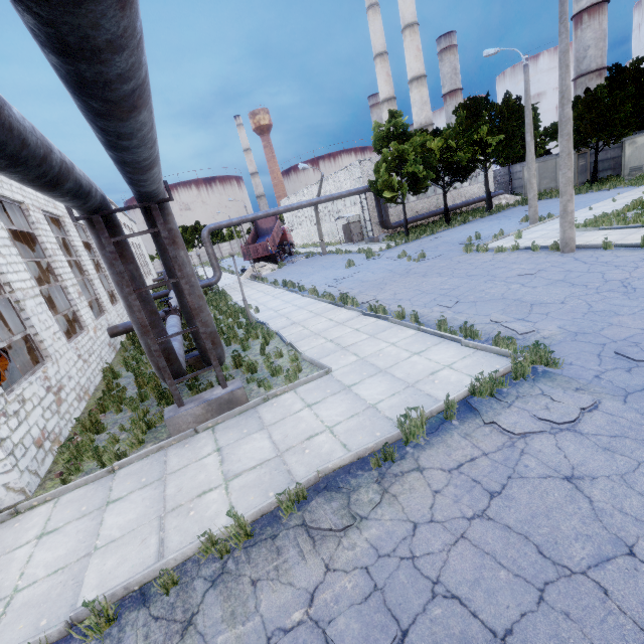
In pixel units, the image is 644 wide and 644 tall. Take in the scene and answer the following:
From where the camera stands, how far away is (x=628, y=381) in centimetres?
527

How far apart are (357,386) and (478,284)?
7.36 m

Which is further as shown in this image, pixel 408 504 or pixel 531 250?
pixel 531 250

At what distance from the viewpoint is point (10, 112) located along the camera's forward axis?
2484mm

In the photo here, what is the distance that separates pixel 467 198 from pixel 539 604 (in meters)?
42.3

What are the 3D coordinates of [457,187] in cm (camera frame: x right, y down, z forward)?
(1635, -1623, 3891)

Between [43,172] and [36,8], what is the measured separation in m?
2.49

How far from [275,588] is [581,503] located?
3.60 m

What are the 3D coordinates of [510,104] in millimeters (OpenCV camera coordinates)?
(16287, -18806, 27797)

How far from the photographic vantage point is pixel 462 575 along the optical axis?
3297 millimetres

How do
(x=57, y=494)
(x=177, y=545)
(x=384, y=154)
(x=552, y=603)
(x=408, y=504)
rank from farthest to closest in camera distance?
(x=384, y=154)
(x=57, y=494)
(x=177, y=545)
(x=408, y=504)
(x=552, y=603)

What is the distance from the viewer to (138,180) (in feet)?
14.7

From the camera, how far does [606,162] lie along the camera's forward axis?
1268 inches

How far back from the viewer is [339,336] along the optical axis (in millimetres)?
10398

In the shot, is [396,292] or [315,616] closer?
[315,616]

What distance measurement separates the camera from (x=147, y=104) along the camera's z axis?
258 cm

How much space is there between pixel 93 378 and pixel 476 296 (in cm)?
1396

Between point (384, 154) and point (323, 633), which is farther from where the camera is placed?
point (384, 154)

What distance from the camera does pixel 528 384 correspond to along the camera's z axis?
5.77m

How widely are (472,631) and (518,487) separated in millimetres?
1755

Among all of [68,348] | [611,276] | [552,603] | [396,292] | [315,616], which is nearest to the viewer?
[552,603]

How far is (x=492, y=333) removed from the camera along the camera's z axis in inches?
315

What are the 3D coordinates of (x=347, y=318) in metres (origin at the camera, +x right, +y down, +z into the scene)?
(0.95, -0.13, 11.88)
